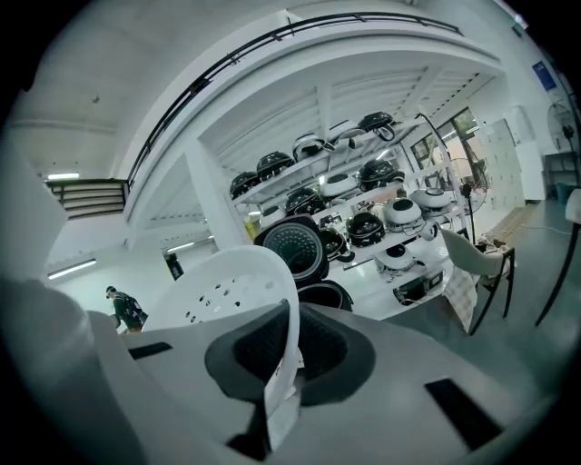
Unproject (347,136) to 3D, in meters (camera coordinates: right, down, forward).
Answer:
(0.399, -0.748, 0.855)

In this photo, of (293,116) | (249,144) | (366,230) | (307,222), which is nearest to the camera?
(307,222)

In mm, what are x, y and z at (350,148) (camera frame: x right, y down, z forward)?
(421, -651, 869)

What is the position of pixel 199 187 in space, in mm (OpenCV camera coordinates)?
(-907, -471, 1123)

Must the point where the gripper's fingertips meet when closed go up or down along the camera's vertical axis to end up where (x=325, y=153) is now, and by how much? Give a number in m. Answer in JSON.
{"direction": "up", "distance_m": 0.698}

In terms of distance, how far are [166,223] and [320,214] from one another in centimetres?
366.1

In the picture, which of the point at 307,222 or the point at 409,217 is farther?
the point at 409,217

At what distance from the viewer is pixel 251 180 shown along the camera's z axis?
1168 mm

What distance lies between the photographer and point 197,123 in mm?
1002

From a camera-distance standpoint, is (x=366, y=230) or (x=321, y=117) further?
(x=321, y=117)

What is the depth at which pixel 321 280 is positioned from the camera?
0.546 m

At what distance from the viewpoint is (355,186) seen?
3.200ft

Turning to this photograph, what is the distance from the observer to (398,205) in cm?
103.5

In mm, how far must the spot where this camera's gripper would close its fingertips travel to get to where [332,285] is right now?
403

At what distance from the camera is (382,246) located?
101.1 cm

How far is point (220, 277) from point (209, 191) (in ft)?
4.093

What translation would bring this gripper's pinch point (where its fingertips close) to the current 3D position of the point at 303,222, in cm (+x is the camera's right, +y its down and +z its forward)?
(4.2, -10.6, 38.5)

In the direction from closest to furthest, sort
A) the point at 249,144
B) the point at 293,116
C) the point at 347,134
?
the point at 347,134
the point at 293,116
the point at 249,144

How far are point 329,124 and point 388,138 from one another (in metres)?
1.552

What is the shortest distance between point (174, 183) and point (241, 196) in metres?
1.358

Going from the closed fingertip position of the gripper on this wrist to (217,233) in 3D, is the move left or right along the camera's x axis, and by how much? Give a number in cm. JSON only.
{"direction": "left", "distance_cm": 69.7}

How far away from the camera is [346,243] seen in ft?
4.177

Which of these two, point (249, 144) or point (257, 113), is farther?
point (249, 144)

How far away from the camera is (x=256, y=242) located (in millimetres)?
521

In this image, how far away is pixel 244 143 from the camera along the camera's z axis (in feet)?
6.005

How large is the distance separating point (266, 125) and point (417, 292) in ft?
9.286

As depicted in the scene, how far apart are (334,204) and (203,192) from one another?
1176 millimetres
